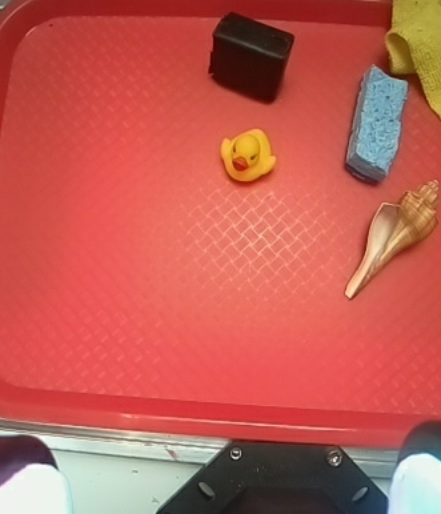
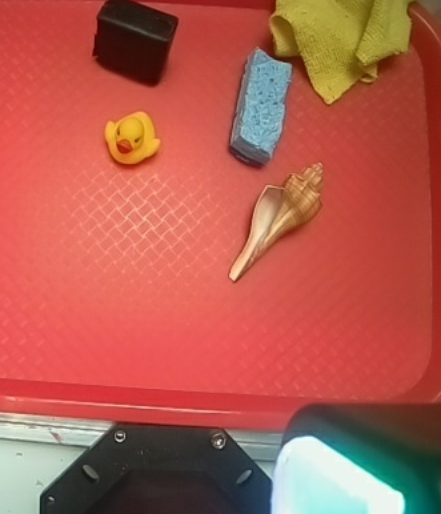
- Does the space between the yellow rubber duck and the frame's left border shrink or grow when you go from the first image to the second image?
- shrink
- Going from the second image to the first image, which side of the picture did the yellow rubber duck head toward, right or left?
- right
